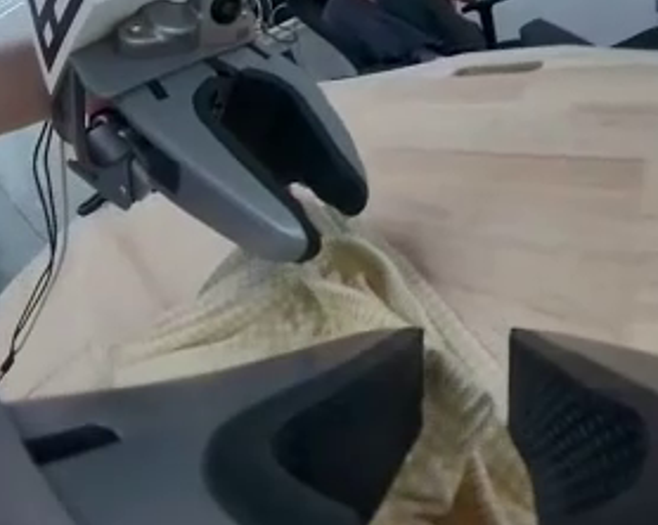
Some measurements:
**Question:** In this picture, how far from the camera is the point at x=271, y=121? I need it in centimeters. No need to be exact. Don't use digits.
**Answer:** Twenty centimetres

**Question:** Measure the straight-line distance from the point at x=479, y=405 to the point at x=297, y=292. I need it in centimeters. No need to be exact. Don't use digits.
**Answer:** Ten centimetres

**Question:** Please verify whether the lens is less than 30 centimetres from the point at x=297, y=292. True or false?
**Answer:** True

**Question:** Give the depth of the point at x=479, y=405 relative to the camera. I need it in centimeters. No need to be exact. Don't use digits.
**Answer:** Fourteen centimetres

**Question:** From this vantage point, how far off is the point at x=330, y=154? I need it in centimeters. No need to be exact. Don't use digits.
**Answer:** Eighteen centimetres

